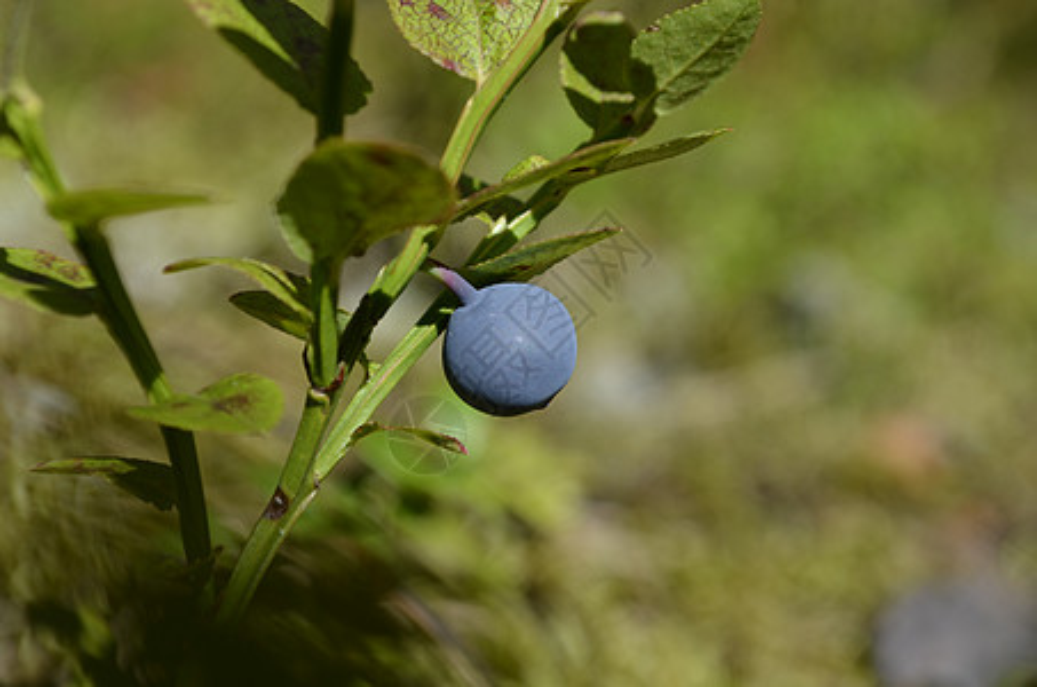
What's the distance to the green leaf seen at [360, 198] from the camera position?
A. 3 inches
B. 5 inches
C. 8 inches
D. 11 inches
A. 3 inches
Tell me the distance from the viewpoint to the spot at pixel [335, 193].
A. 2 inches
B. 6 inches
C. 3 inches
C. 3 inches
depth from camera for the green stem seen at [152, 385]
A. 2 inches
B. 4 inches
B. 4 inches
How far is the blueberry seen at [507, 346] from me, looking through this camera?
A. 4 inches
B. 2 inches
A. 4 inches
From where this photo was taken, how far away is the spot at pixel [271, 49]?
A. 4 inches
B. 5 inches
A. 4 inches
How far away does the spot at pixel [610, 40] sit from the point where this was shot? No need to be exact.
4 inches
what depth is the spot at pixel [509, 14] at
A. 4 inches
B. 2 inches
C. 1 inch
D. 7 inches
A. 4 inches
